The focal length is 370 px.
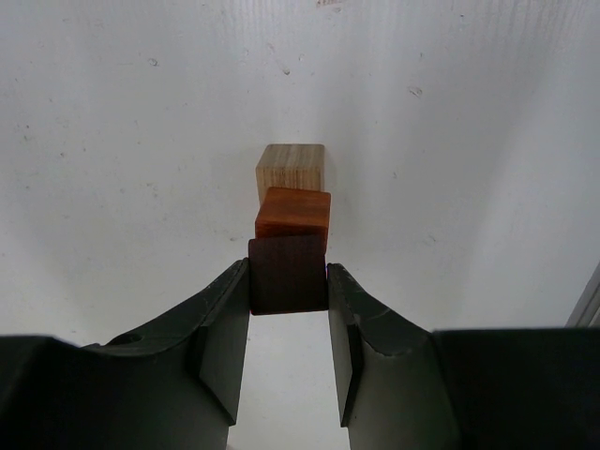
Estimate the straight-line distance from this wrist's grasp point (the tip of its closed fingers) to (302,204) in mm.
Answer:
29

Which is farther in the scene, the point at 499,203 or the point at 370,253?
the point at 370,253

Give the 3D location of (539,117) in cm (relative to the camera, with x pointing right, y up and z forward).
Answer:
(11.0, 5.2, 16.9)

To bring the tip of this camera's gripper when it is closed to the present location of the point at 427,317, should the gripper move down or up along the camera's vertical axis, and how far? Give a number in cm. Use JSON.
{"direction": "down", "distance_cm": 4.3}

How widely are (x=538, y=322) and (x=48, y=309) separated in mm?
359

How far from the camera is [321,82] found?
17.0cm

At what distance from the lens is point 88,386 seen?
44mm

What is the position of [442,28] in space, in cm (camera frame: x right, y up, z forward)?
(5.9, 8.5, 15.3)

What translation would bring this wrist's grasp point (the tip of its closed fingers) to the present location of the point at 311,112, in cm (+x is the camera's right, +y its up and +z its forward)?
(1.0, 7.3, 2.9)

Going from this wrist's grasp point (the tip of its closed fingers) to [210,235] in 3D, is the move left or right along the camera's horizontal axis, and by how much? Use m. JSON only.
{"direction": "left", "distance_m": 0.051}

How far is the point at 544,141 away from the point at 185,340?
0.606ft

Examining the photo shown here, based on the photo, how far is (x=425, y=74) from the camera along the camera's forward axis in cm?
16.3

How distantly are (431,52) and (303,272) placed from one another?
110mm

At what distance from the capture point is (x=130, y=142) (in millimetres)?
197

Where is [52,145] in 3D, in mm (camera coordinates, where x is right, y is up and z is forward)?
(-140, 47, 203)

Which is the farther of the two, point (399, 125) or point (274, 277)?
point (399, 125)

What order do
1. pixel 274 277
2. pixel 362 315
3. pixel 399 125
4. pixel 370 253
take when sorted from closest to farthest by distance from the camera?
1. pixel 362 315
2. pixel 274 277
3. pixel 399 125
4. pixel 370 253

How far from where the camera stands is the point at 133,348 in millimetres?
66

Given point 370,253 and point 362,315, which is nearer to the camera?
point 362,315

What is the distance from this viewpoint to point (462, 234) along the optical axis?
209 millimetres

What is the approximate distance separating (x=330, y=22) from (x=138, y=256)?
18.4 centimetres

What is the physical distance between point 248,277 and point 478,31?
13.9cm

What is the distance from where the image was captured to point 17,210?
0.760 feet

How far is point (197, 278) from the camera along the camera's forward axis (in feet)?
0.817

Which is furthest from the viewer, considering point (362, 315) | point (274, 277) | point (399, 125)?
point (399, 125)

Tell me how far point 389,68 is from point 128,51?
121 millimetres

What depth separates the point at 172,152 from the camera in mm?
198
